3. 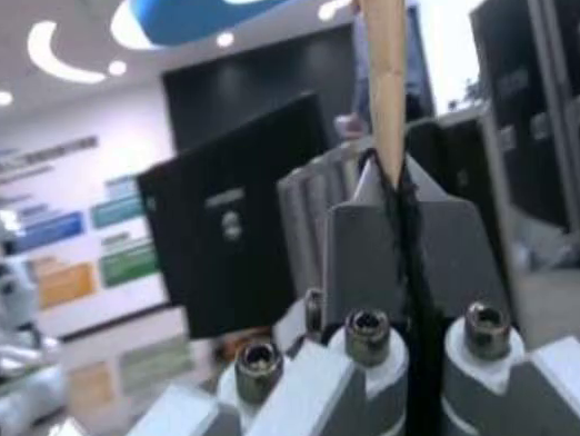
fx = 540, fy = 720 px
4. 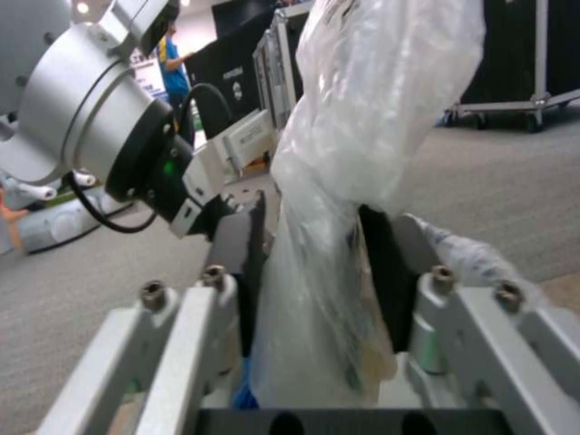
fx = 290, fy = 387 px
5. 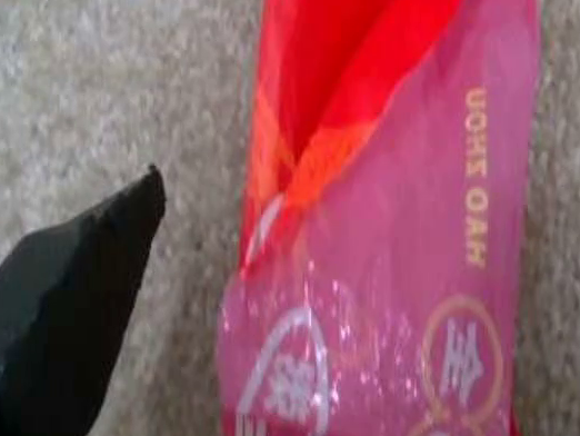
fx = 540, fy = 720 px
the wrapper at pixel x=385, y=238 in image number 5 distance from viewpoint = 0.3 ft
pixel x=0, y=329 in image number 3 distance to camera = 10.6 ft
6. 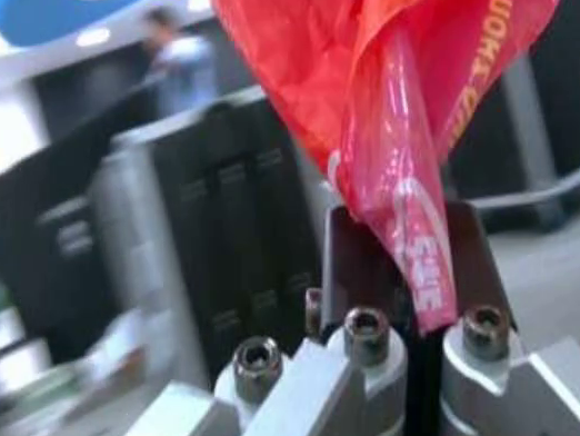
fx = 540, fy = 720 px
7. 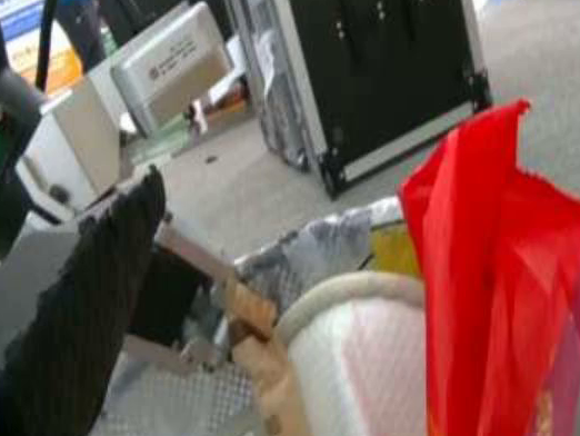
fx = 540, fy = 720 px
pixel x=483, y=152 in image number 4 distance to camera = 5.4 ft
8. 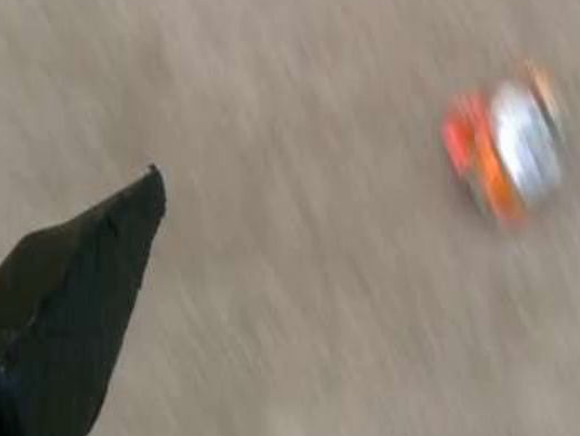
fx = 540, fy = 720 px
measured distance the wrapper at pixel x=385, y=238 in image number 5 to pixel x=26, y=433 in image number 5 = 0.2 ft
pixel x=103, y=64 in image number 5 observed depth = 0.5 ft
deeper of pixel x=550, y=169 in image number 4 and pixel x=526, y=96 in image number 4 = pixel x=526, y=96 in image number 4
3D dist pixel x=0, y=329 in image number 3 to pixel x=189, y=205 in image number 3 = 3.8 ft
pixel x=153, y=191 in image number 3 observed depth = 11.5 ft
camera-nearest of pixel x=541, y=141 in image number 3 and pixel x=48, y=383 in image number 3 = pixel x=541, y=141 in image number 3
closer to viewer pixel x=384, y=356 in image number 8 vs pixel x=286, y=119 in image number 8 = pixel x=384, y=356 in image number 8
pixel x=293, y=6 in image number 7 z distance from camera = 4.1 ft
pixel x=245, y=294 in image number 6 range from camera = 4.7 ft
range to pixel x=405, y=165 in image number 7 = 4.4 ft
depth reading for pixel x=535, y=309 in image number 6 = 5.4 ft
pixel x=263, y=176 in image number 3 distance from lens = 9.9 ft
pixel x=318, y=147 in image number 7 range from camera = 4.3 ft
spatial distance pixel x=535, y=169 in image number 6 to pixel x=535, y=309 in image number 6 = 1.9 ft
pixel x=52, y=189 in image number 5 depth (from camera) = 0.5 ft
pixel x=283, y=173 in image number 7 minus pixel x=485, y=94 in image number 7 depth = 1.2 ft
